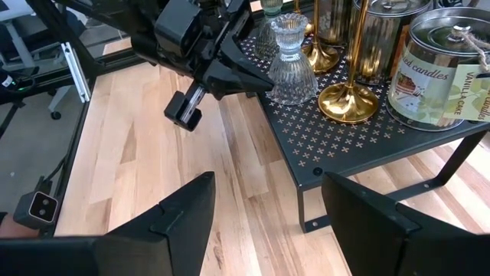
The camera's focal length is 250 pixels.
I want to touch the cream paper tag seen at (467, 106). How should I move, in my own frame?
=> Right: 17.2 cm, up: 0.9 cm, forward: 10.7 cm
